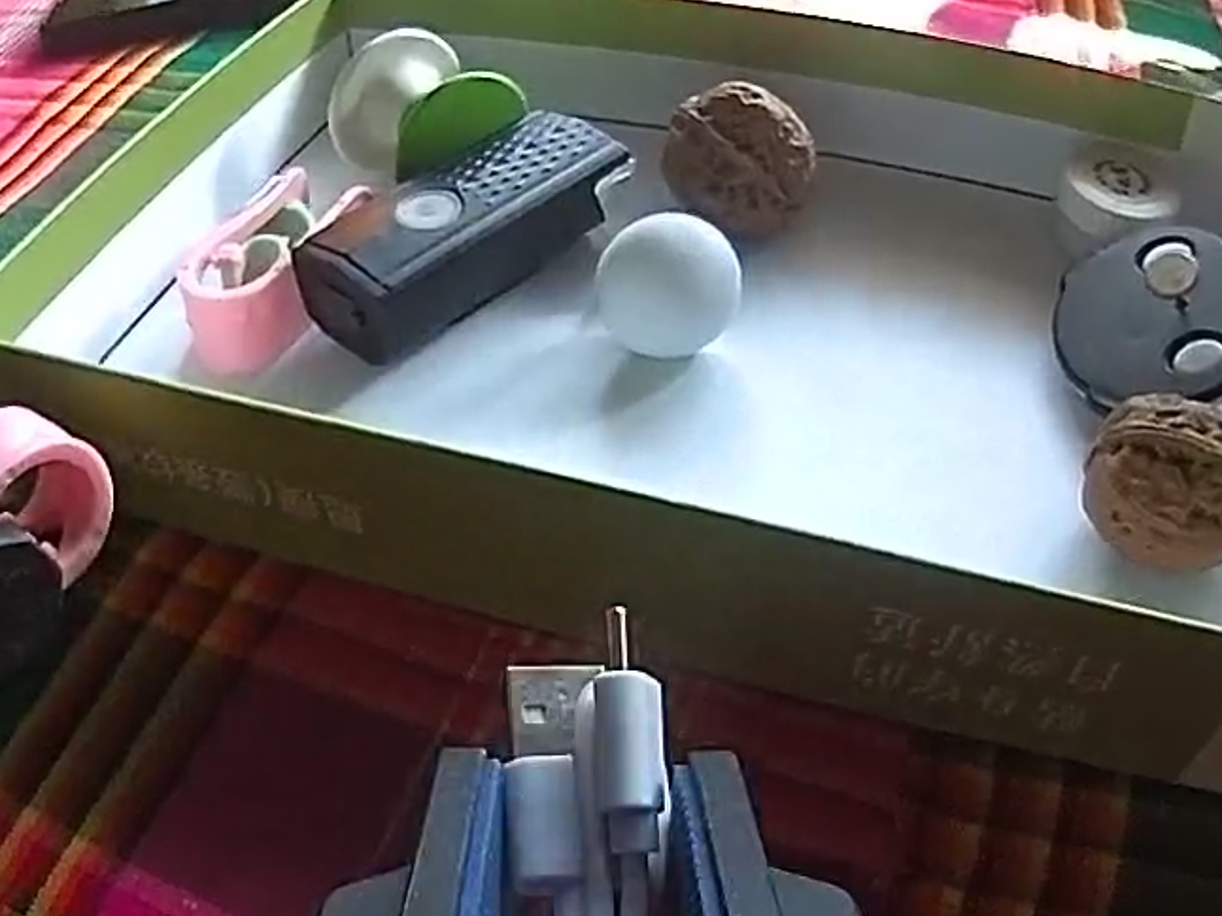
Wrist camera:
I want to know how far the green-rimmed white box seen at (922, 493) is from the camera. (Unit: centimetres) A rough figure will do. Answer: Approximately 19 centimetres.
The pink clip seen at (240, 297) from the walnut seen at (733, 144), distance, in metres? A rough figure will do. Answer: roughly 0.10 metres
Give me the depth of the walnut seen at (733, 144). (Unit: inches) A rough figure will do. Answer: Its depth is about 9 inches.
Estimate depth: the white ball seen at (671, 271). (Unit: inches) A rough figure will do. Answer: Approximately 8 inches.
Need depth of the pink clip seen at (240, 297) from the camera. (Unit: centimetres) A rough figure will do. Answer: Maybe 20 centimetres.
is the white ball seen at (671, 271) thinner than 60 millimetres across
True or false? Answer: True.
